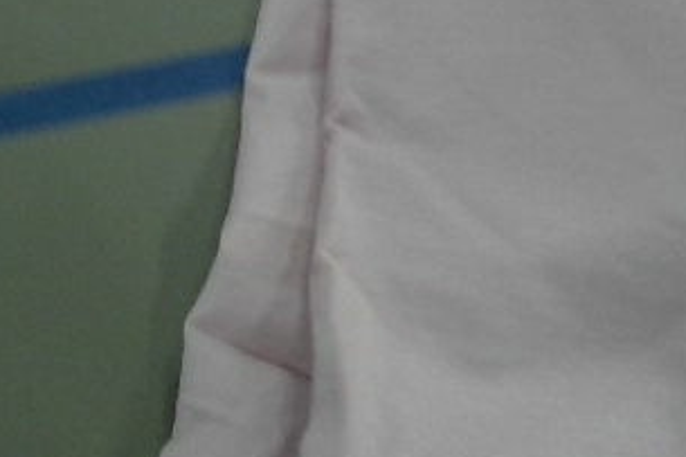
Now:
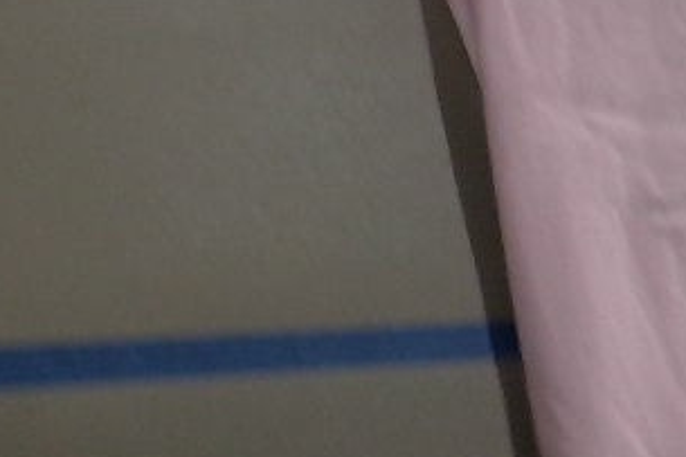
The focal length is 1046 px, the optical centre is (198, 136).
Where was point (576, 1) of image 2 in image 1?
out of view
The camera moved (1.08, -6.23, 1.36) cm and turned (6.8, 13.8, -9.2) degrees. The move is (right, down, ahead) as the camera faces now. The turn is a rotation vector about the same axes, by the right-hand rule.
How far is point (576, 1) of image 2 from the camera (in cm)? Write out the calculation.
Same point in image 1: out of view, so can't triangulate
Depth ≈ 31.0 cm
